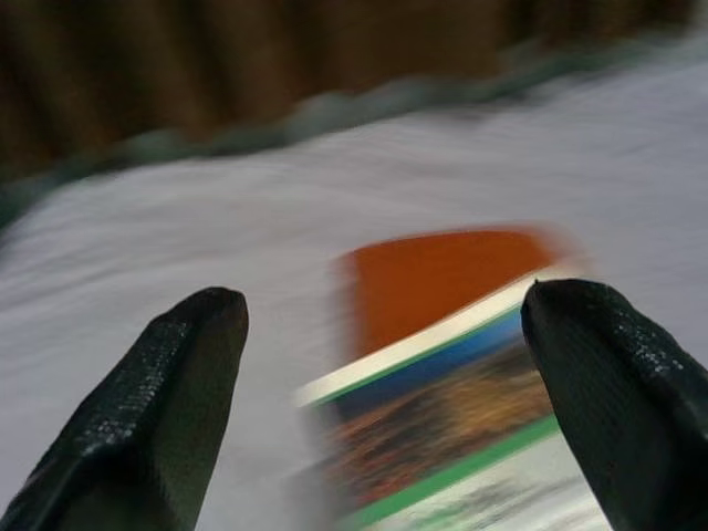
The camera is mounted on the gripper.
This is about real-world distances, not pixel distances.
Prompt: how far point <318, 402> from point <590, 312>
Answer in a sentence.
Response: I get 9 inches.

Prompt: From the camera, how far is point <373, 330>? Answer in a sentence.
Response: I'd say 14 inches.

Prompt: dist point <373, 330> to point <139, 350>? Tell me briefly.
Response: About 12 inches apart.

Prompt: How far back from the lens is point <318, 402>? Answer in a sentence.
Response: That's 11 inches.

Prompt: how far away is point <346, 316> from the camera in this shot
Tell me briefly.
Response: Looks like 19 inches.

